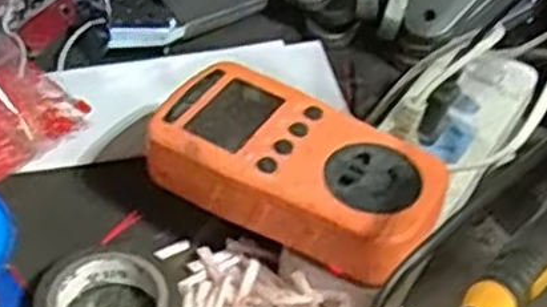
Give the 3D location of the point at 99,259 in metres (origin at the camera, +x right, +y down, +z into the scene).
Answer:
(-0.079, 0.048, 0.394)

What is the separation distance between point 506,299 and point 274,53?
0.889 ft

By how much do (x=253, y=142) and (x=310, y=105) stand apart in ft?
0.127

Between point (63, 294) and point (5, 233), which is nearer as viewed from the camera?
point (5, 233)

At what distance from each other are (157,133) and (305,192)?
0.236 feet

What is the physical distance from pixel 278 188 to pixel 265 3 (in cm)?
22.1

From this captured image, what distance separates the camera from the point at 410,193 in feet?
1.200

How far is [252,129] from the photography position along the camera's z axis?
390 millimetres

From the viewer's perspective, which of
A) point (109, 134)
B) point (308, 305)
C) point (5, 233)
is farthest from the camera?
point (109, 134)

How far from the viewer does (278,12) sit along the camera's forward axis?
555mm

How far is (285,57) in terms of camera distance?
51.8cm

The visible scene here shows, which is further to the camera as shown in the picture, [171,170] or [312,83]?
[312,83]

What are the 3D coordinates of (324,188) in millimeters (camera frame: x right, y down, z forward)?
(21, 15, 366)

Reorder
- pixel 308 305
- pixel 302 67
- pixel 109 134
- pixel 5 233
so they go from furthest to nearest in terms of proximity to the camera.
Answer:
pixel 302 67, pixel 109 134, pixel 308 305, pixel 5 233

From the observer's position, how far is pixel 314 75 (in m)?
0.514

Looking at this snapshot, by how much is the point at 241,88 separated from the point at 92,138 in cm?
10.2

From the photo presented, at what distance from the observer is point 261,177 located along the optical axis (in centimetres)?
37.0

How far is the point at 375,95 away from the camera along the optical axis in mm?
516

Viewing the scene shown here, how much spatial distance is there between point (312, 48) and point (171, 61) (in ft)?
0.276

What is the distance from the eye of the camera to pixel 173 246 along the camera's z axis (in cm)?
42.0

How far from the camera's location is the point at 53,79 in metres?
0.497

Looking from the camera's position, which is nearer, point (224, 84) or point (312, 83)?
point (224, 84)

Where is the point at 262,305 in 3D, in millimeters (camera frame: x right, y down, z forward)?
(-5, 68, 388)
